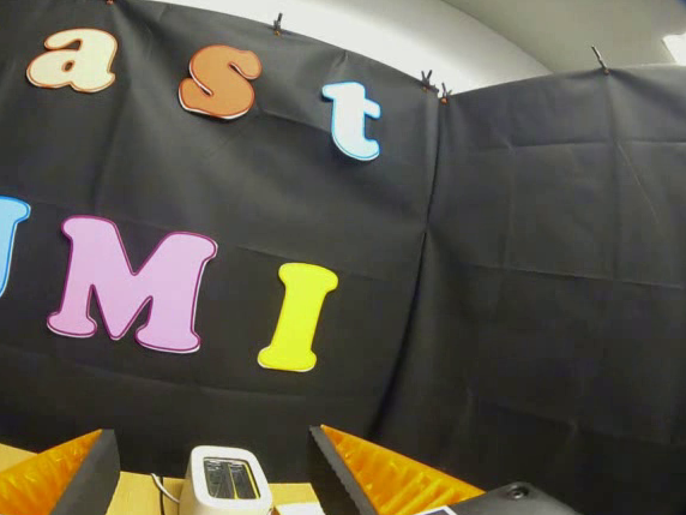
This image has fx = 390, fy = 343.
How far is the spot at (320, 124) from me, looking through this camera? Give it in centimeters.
Close to 109.6 cm.
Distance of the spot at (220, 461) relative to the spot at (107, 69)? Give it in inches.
Straight line: 44.1 in.
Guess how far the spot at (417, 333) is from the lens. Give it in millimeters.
1148 mm.
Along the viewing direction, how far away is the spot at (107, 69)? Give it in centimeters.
It's about 78.8 cm away.
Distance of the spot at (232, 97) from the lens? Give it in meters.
It's 0.972 m away.
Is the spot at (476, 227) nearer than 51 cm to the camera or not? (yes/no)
No.
